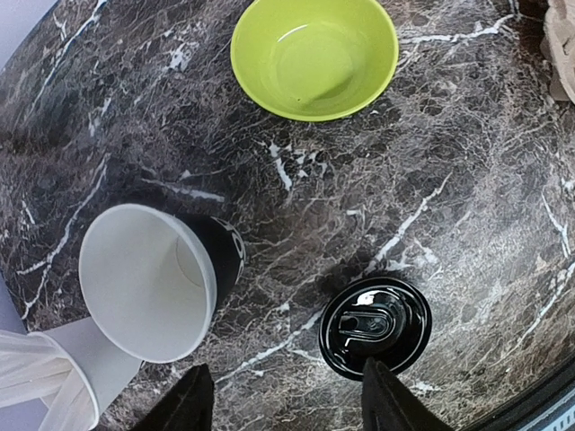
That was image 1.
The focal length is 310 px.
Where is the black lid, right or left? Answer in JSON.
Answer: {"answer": "right"}
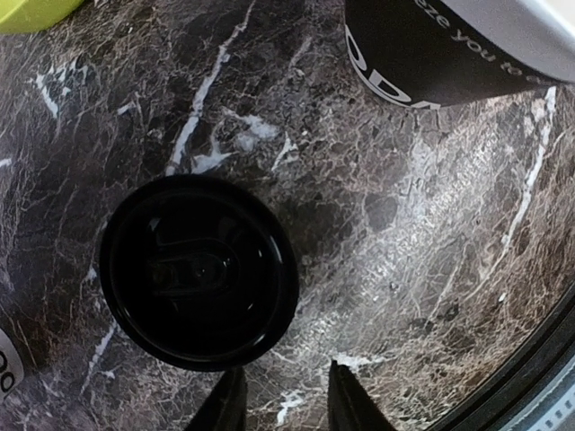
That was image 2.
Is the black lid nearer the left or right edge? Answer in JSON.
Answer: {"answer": "left"}
